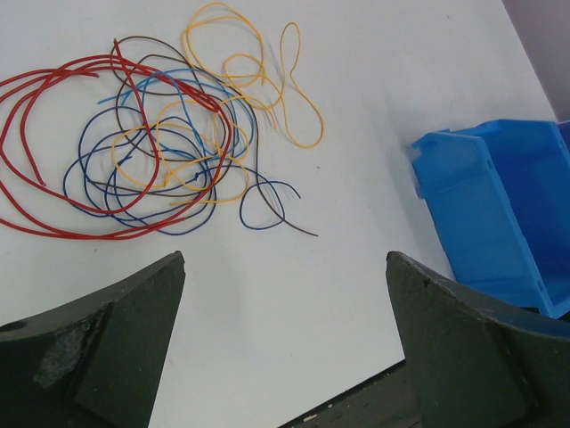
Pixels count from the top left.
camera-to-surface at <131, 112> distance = 14.2 inches
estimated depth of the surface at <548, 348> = 2.2 inches
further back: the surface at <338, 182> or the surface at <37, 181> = the surface at <338, 182>
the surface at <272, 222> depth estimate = 15.3 inches
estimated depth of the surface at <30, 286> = 11.6 inches
